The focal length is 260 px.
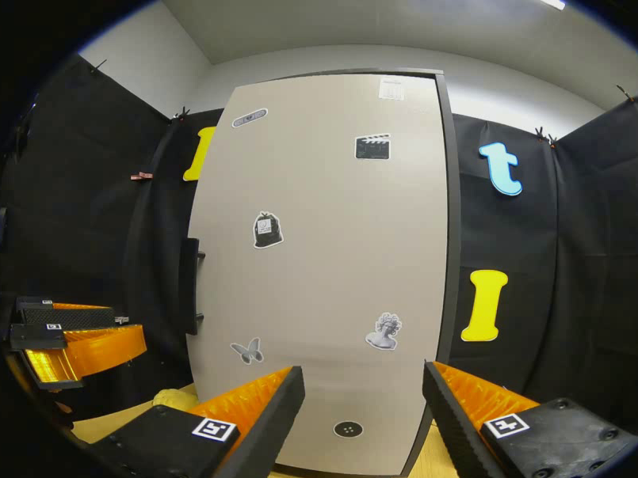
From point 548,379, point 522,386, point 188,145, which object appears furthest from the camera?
point 188,145

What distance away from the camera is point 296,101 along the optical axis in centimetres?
34.7

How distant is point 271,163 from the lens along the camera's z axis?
33.0 cm

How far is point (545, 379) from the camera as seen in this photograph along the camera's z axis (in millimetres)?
564

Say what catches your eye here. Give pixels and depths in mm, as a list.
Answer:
- shut cabinet door (325, 278): 287 mm

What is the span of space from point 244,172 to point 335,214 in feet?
0.486

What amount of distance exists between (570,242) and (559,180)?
33.8cm

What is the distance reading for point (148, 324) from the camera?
35.74 inches

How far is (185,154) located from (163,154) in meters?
0.169

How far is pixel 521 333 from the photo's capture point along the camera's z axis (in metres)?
0.698

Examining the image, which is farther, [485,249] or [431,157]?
[485,249]

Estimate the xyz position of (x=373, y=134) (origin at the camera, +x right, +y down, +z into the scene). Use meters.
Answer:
(0.068, -0.160, 0.312)

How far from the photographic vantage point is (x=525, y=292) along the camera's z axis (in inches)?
28.36

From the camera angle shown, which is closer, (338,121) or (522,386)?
(338,121)

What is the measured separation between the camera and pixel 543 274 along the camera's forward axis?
0.711 metres

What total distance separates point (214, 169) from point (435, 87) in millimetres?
376

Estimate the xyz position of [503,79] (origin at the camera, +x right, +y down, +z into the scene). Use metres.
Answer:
(1.028, -1.132, 0.936)

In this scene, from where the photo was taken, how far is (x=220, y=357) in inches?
11.64
